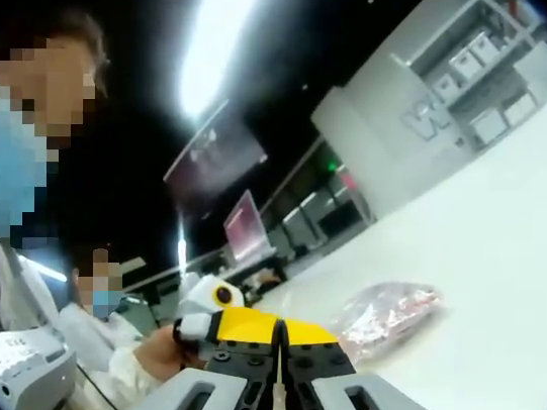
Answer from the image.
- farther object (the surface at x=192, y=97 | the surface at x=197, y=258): The surface at x=197, y=258
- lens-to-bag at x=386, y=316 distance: 0.4 ft
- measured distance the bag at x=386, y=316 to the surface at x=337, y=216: 11.6 ft
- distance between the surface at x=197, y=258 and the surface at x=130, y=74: 14.6 ft
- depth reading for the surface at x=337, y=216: 11.4 ft
